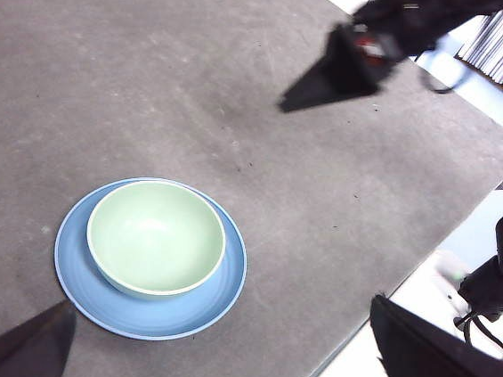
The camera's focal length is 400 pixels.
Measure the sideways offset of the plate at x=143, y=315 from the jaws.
I'd say 8.1 cm to the left.
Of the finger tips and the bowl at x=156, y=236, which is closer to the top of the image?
The bowl at x=156, y=236 is closer to the top edge than the finger tips.
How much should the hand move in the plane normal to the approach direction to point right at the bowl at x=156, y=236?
Move the gripper 7.8 cm to the left and 11.4 cm down.
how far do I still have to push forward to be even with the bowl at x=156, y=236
31.0 cm in the pointing direction.
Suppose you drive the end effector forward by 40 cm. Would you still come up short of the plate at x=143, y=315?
No.
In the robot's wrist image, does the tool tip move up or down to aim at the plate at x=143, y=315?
Nudge it down.
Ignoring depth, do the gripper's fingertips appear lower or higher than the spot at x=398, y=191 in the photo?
In the photo, the gripper's fingertips appear lower than the spot at x=398, y=191.
